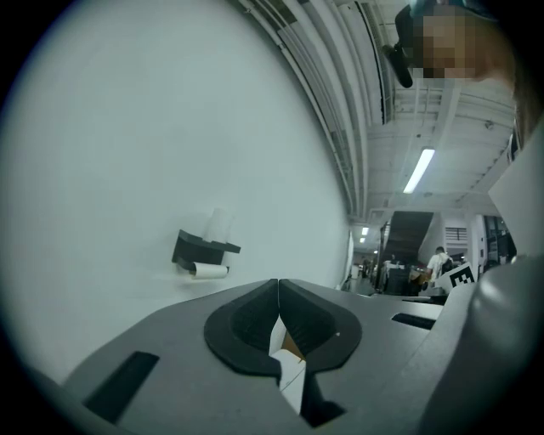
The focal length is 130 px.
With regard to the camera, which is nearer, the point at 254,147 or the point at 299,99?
the point at 254,147

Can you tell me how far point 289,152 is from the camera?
785 mm

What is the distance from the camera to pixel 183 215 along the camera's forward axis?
332mm

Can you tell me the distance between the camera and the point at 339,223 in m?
2.400

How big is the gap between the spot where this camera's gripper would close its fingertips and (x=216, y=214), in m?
0.312

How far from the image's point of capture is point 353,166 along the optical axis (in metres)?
1.679

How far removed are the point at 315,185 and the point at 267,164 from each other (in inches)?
28.16

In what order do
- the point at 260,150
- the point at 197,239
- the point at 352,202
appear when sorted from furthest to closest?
the point at 352,202 > the point at 260,150 > the point at 197,239

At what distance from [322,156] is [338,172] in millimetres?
1067

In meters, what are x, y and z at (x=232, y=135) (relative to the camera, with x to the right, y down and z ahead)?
(-0.163, -0.325, 0.442)

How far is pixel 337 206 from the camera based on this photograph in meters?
2.150

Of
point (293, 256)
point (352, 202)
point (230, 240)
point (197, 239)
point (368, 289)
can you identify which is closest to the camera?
point (197, 239)

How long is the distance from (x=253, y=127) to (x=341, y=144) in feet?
4.901

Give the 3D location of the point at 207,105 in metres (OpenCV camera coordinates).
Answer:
(-0.235, -0.400, 0.339)

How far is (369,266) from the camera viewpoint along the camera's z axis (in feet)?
15.269

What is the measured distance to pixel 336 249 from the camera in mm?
2266

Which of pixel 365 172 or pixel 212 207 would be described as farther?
pixel 365 172

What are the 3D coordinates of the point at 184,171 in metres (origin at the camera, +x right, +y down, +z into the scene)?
(-0.264, -0.139, 0.324)

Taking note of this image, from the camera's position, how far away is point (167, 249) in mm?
297

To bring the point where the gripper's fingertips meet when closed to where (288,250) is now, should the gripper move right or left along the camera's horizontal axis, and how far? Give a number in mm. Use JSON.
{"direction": "right", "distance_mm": 88}

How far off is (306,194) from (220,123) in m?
0.787

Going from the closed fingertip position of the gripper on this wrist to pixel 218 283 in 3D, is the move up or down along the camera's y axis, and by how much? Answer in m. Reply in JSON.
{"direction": "down", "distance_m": 0.192}

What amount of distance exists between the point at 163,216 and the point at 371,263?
654.9 cm

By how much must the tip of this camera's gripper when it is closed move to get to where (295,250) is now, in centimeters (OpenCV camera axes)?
(14.6, 18.0, 79.2)

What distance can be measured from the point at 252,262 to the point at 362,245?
245.24 inches

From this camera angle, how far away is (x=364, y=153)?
1402mm

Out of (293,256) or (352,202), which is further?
(352,202)
